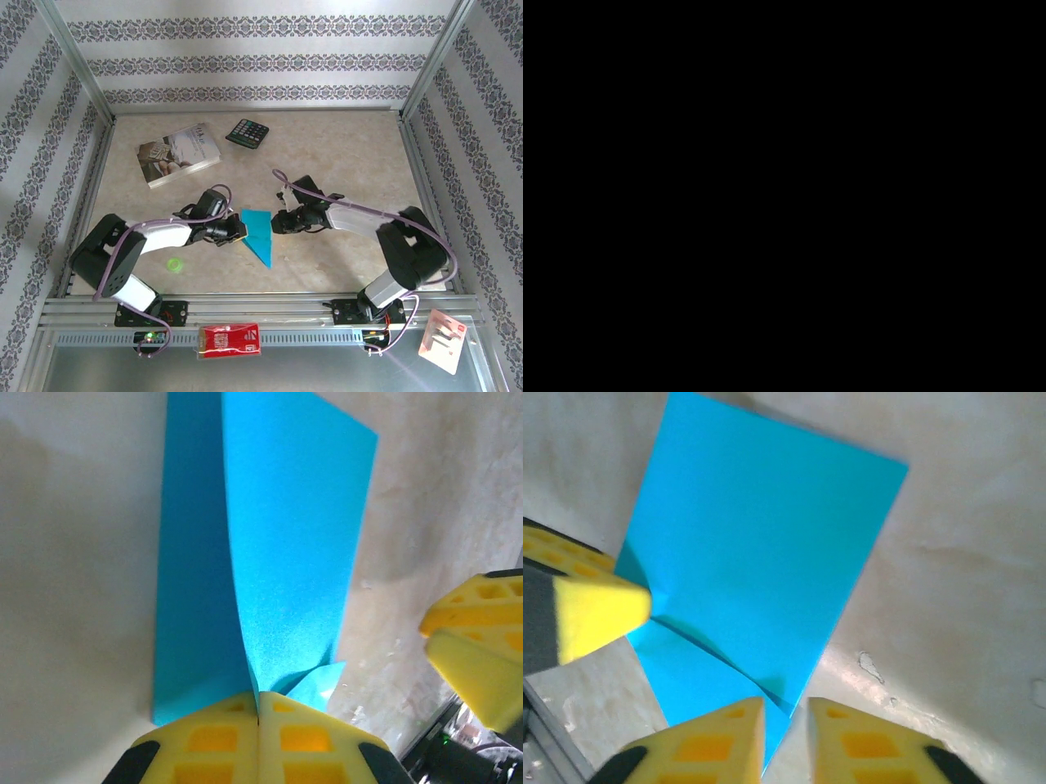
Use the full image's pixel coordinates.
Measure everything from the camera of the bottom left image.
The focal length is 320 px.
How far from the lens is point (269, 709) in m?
0.079

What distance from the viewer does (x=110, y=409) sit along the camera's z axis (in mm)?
66

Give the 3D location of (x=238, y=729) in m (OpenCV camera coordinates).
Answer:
(-0.004, 0.030, 0.070)

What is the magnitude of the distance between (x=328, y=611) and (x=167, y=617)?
79mm

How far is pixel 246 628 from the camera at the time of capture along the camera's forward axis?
0.108 meters

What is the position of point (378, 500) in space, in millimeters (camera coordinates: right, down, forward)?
(58, -43, 152)

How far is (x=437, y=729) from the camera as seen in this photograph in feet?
1.296

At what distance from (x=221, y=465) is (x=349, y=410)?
0.065m

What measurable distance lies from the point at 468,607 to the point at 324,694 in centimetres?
7.7

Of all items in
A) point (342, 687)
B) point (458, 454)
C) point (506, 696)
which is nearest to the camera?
point (506, 696)

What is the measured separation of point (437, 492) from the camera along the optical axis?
0.656ft

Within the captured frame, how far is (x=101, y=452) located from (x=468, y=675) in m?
0.142

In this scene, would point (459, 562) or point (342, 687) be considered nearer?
point (342, 687)

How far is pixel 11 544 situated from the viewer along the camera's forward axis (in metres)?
0.061

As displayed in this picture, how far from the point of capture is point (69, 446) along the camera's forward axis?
63 millimetres

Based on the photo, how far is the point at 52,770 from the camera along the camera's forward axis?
0.259ft

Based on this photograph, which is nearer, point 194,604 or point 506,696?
point 194,604
